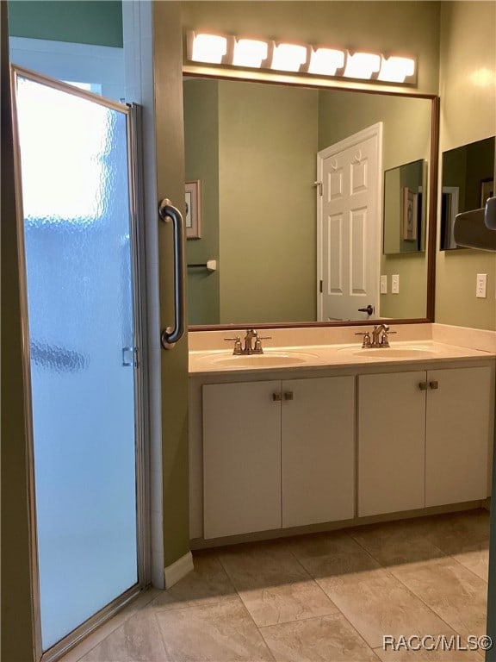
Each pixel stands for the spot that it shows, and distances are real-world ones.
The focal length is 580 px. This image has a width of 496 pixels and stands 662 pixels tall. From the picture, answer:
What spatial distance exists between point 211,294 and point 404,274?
1.01 meters

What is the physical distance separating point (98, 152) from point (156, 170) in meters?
0.19

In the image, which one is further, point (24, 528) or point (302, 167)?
point (302, 167)

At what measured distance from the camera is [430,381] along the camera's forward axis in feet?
8.12

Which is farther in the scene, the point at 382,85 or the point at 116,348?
the point at 382,85

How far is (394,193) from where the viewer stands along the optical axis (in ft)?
9.54

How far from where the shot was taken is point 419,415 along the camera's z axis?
2471mm

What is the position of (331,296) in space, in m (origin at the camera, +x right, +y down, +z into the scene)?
(0.41, -0.17, 2.86)

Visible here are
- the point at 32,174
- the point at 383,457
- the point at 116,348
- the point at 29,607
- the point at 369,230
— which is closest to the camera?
the point at 29,607

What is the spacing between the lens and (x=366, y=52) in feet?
9.10

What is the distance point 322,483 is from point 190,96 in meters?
1.74

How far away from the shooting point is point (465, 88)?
108 inches

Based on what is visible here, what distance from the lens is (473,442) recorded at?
257 centimetres

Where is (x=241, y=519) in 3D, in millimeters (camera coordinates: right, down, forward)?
(-25, 730, 2258)

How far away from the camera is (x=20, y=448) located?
1114 mm

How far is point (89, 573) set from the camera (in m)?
1.82

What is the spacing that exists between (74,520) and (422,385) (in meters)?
1.49

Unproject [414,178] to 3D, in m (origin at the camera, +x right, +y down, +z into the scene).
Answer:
(0.84, -0.76, 2.93)

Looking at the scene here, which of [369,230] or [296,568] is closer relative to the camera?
[296,568]

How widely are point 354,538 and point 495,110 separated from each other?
76.9 inches

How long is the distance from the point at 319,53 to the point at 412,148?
66 centimetres

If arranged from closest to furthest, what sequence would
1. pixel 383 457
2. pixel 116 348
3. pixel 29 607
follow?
pixel 29 607 → pixel 116 348 → pixel 383 457

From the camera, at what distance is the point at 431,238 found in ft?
9.76
